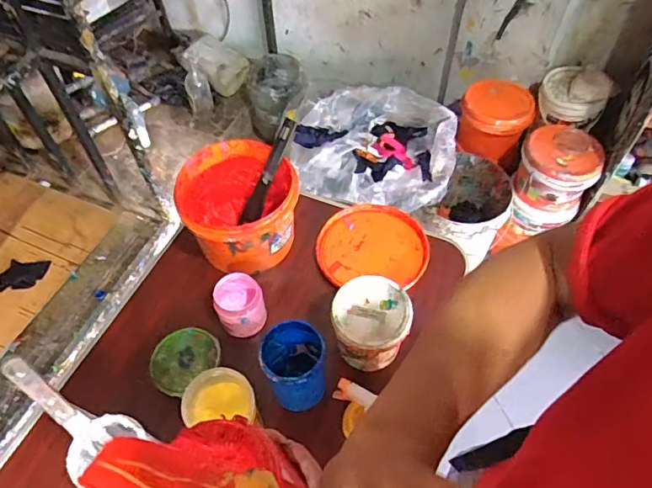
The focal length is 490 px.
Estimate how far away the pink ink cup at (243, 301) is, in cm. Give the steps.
Opposite edges: (239, 272), (239, 338)
True span: about 12.0 cm
Span in the image = 338 - 272 = 66 px
Distance from the camera = focal length * true span / span in the image = 490 * 12.0 / 66 = 89.1 cm
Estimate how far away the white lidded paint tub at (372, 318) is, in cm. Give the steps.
Opposite edges: (370, 275), (370, 372)
True span: about 16.5 cm
Span in the image = 372 - 275 = 97 px
Distance from the camera = focal length * true span / span in the image = 490 * 16.5 / 97 = 83.4 cm
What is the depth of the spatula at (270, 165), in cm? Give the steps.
Opposite edges: (292, 113), (248, 223)
True span: about 23.2 cm
Span in the image = sqrt((292 - 248)^2 + (223 - 113)^2) = 118 px
Distance from the camera = focal length * true span / span in the image = 490 * 23.2 / 118 = 96.3 cm
